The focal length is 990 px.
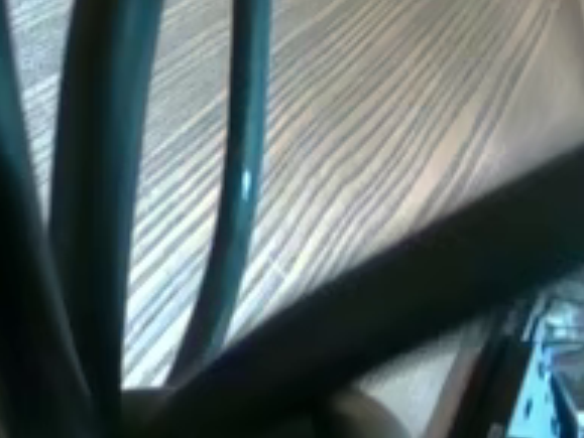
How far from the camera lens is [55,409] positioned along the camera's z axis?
72 millimetres

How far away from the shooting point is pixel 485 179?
1.965ft

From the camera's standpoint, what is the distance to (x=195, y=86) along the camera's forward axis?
0.32m

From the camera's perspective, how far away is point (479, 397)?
21.10 inches

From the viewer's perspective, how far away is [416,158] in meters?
0.50

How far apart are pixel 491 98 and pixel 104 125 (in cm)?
56.5

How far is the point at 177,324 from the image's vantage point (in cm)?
30.1

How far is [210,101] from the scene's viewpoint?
0.33 meters

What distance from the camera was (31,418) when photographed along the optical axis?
0.07m

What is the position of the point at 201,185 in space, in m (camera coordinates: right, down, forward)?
(-0.030, -0.011, 0.318)

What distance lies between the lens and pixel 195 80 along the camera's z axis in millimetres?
317

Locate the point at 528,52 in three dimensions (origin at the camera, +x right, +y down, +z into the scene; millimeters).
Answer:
(161, -117, 711)

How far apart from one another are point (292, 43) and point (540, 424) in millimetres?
269

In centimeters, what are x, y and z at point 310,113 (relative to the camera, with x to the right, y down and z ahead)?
(0.6, -4.2, 39.4)
